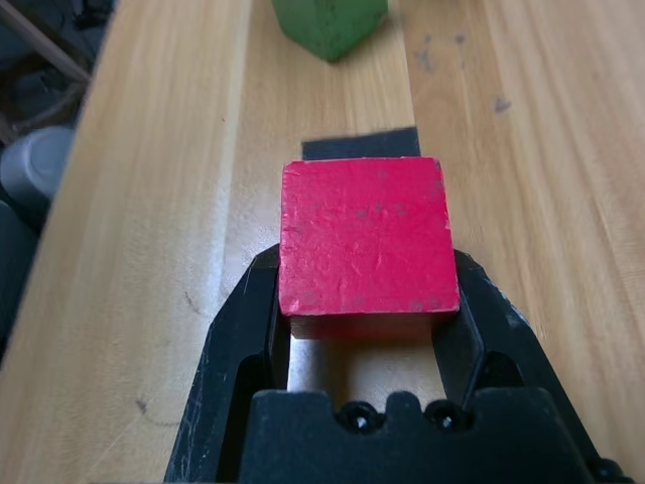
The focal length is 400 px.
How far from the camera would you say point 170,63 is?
0.21m

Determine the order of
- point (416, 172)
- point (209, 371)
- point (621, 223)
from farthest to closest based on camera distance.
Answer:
point (621, 223)
point (416, 172)
point (209, 371)

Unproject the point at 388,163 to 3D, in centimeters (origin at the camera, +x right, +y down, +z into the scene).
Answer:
(1.8, -2.0, 10.0)

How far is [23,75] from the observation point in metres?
1.33

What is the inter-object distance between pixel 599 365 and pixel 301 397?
96 millimetres

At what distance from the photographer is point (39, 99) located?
55.05 inches

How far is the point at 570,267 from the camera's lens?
4.89 inches

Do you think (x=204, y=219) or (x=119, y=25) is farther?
(x=119, y=25)

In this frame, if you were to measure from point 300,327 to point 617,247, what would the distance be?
0.338 feet

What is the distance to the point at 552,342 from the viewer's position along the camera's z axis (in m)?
0.12

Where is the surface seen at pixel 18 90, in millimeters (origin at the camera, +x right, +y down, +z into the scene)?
(-1052, -539, 1385)

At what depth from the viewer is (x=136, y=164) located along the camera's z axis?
182 mm

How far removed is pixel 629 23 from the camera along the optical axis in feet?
0.53

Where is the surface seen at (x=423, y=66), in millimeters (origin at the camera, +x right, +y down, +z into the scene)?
(46, -77, 173)

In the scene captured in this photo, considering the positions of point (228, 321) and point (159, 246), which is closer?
point (228, 321)

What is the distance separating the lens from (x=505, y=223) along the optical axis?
0.14 metres

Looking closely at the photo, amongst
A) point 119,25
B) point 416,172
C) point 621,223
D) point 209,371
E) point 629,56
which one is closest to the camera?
point 209,371

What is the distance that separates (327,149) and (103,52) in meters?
0.16

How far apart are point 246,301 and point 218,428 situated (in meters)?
0.03

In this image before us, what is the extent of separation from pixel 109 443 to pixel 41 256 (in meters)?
0.09

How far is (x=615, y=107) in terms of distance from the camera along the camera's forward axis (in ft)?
0.48

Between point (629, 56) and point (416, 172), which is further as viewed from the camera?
point (629, 56)

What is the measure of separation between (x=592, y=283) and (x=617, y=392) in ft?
0.10
